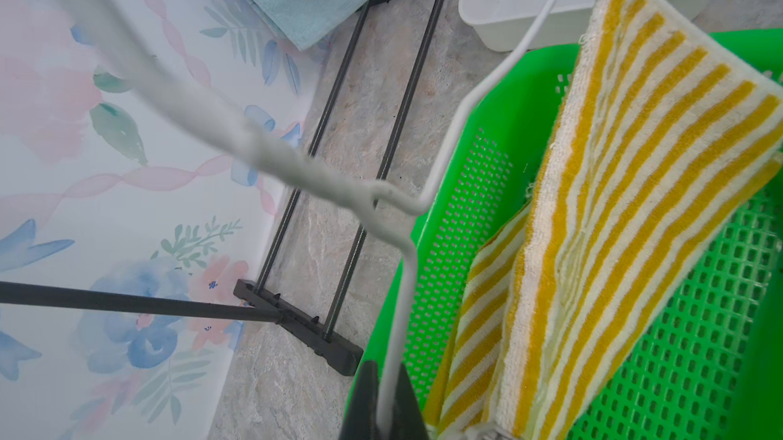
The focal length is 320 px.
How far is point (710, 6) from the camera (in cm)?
29.4
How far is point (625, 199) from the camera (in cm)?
20.3
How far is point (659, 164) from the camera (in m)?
0.203
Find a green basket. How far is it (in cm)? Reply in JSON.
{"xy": [727, 392], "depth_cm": 20.6}
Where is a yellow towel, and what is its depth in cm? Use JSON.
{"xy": [673, 124], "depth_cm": 19.7}
